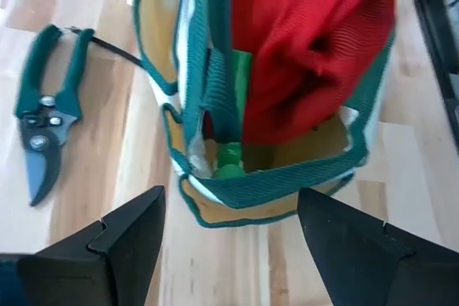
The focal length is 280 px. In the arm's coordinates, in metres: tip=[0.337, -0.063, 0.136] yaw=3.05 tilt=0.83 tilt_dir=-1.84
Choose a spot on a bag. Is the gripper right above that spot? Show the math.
Bag: pixel (309, 162)
Where the gripper would land: (232, 203)
Error right in the image ≈ 0.031 m
Error up in the image ≈ 0.016 m
Image right, in the arm's axes = (cos(yaw), sin(yaw)) = (cos(3.05), sin(3.05)) = (-0.996, 0.091)
Image up, in the arm's axes = (-sin(yaw), cos(yaw)) = (-0.091, -0.996)
Move = error right × image right + error up × image up = 0.031 × (-0.996, 0.091) + 0.016 × (-0.091, -0.996) = (-0.032, -0.013) m
New position = tip + move = (0.337, -0.063) + (-0.032, -0.013) = (0.305, -0.076) m
Length of the move = √((-0.032)² + (-0.013)²) = 0.035 m
Lined up (within 0.02 m)? 0.035 ≥ 0.02, so no
